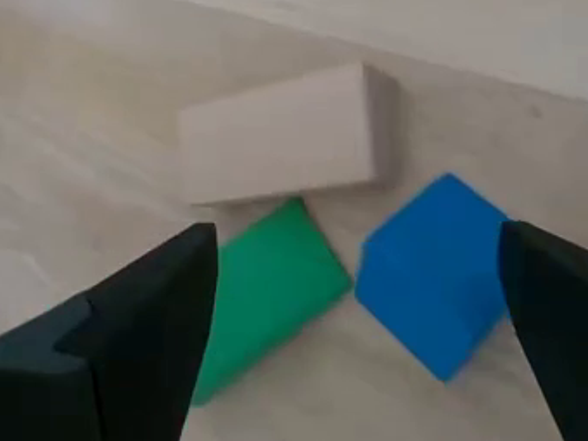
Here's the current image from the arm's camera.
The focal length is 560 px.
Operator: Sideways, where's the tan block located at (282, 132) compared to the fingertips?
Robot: 1.6 cm left
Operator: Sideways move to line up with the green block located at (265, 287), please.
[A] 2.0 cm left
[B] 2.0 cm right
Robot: [A]
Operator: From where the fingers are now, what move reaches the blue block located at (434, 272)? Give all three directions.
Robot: 1.7 cm right / 1.0 cm down / 0.4 cm forward
